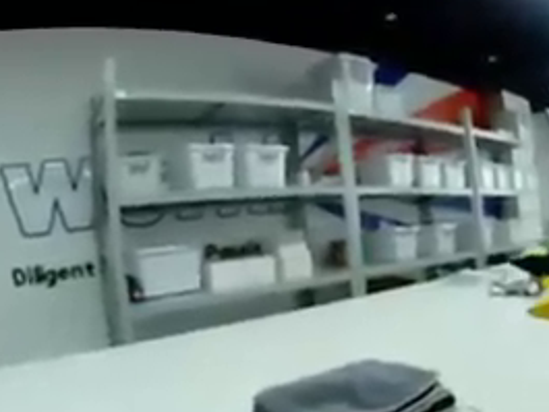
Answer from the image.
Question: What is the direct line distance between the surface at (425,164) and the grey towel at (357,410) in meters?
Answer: The distance is about 3.27 m.

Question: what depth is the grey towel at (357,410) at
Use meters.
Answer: About 0.38 m.

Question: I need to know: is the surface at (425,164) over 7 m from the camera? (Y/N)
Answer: N.

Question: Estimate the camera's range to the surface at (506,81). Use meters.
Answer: It's roughly 4.74 m from the lens.

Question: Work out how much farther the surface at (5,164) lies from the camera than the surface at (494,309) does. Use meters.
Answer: Estimated 1.38 m.

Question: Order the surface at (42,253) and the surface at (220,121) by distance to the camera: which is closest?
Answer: The surface at (42,253), it seems.

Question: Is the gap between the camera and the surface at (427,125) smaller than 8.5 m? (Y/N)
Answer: Y.

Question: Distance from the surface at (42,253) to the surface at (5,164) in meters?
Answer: Roughly 0.62 m.

